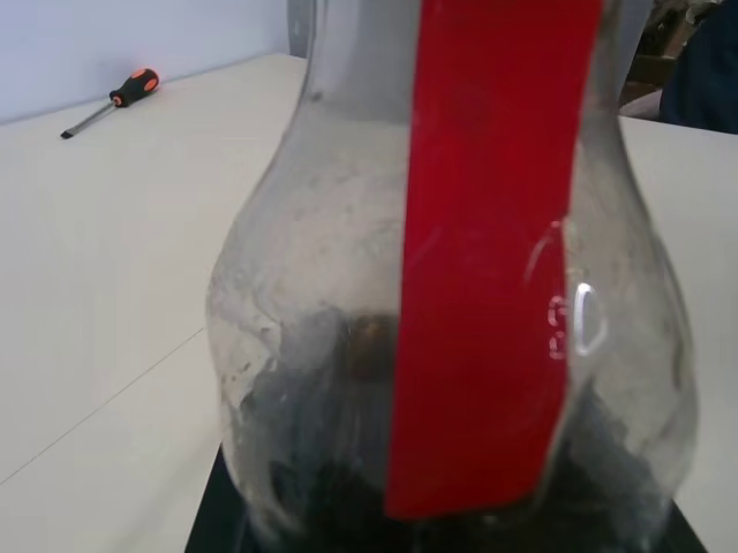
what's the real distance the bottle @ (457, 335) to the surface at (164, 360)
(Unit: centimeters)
20 cm.
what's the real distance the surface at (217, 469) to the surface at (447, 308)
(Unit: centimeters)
4 cm.
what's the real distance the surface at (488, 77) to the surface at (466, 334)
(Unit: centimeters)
4 cm.
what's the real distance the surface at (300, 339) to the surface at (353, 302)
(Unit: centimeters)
2 cm.
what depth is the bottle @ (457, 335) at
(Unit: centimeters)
7 cm.
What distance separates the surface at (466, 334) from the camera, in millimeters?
69 mm.
